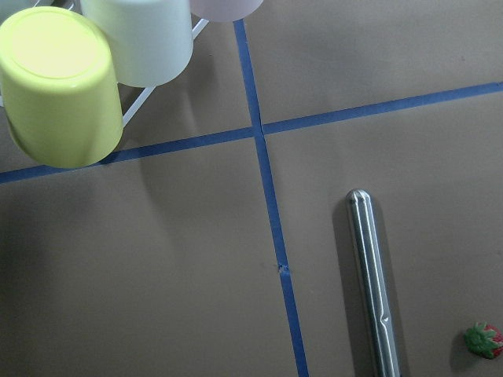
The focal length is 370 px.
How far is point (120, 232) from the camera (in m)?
0.344
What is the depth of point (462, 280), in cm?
34.7
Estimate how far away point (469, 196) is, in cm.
34.7
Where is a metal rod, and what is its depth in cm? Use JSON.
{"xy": [358, 200], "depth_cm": 33.0}
